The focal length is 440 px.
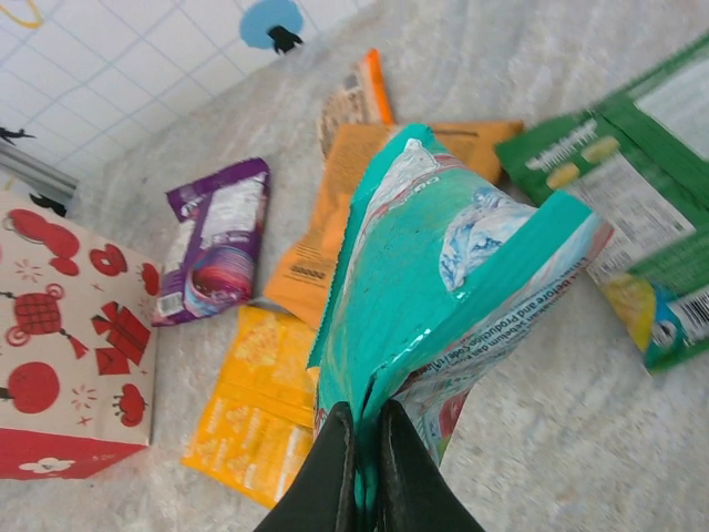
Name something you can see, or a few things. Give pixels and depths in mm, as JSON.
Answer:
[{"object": "table", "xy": [576, 410], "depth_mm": 219}]

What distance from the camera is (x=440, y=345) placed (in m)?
0.082

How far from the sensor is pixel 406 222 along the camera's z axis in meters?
0.107

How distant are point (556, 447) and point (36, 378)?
0.359 metres

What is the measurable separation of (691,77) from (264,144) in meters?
0.388

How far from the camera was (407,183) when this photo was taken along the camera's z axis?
0.399 feet

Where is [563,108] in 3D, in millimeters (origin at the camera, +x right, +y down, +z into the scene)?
(139, -107, 291)

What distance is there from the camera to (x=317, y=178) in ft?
1.345

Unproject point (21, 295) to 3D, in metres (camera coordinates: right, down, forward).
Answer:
(-0.257, 0.022, 0.327)

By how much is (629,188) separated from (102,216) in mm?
710

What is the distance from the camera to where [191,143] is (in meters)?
0.599

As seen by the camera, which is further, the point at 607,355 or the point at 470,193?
the point at 607,355

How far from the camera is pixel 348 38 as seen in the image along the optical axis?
1.569ft

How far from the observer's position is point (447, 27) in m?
0.392

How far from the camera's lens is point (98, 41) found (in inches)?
22.45

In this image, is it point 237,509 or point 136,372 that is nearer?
point 237,509

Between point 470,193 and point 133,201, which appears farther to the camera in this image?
point 133,201
